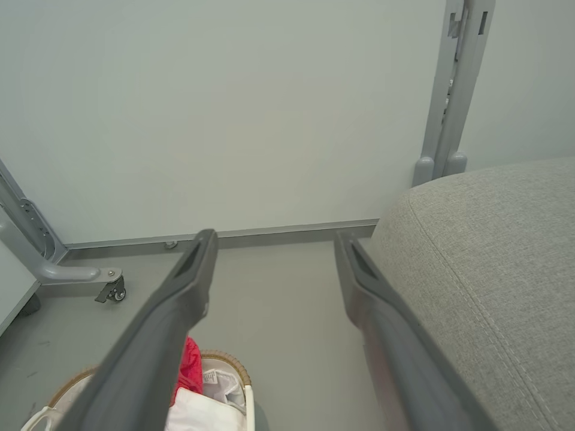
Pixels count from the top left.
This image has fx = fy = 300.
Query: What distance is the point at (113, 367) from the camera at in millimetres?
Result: 59 millimeters
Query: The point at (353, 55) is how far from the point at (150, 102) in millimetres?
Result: 398 millimeters
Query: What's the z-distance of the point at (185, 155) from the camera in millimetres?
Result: 639 millimeters
